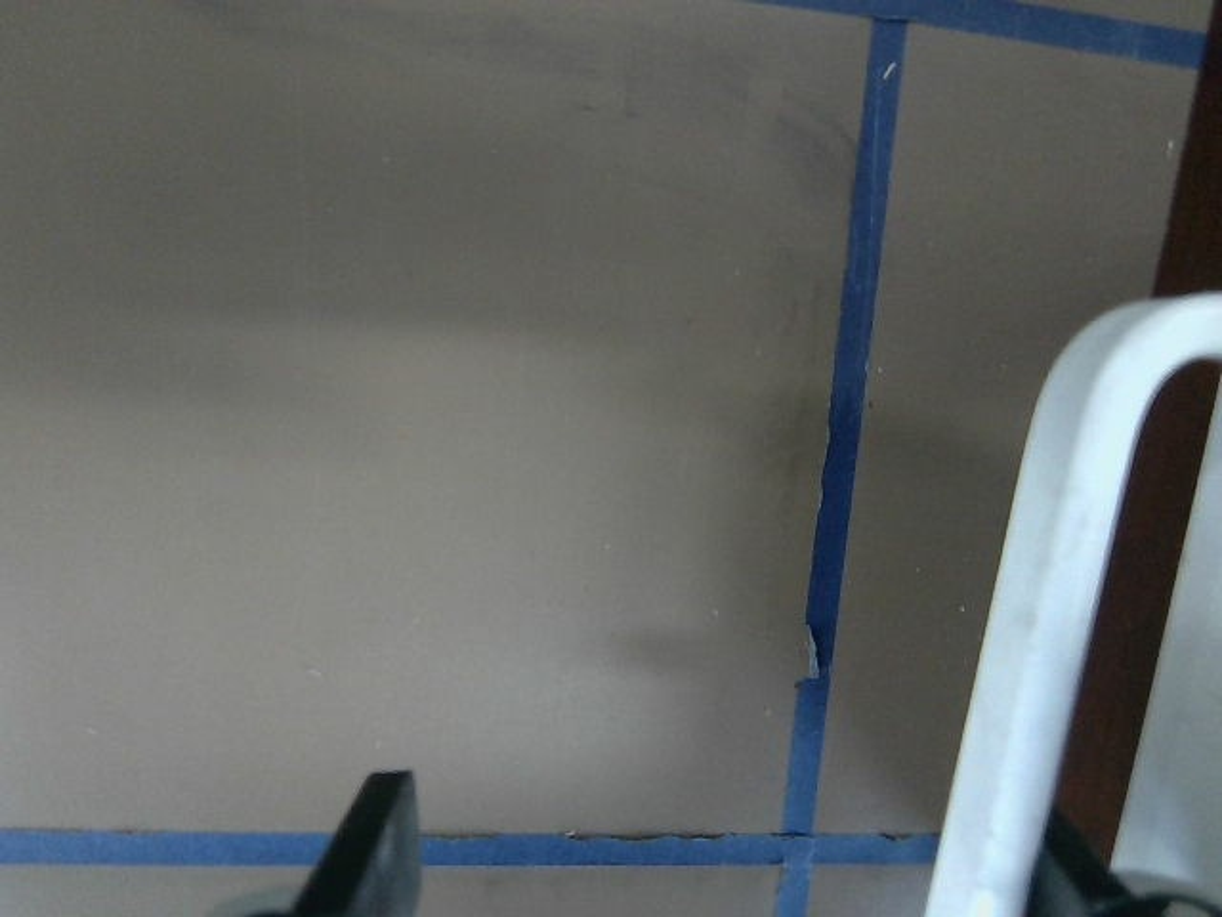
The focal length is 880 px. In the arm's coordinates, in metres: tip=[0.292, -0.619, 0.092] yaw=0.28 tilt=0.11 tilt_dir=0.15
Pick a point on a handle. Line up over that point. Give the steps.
Handle: at (1068, 575)
Spot straight below the gripper: (622, 629)
Gap right in the image ≈ 0.041 m
Gap up in the image ≈ 0.049 m
Image right, in the arm's axes = (cos(yaw), sin(yaw)) = (cos(0.28), sin(0.28)) = (0.961, 0.276)
Image up, in the arm's axes = (-sin(yaw), cos(yaw)) = (-0.276, 0.961)
Move = gap right × image right + gap up × image up = 0.041 × (0.961, 0.276) + 0.049 × (-0.276, 0.961) = (0.026, 0.058) m
Goal = tip + move = (0.292, -0.619) + (0.026, 0.058) = (0.318, -0.561) m
Distance to move = √(0.026² + 0.058²) = 0.064 m
Lined up before moving (within 0.02 m)? 0.064 ≥ 0.02, so no
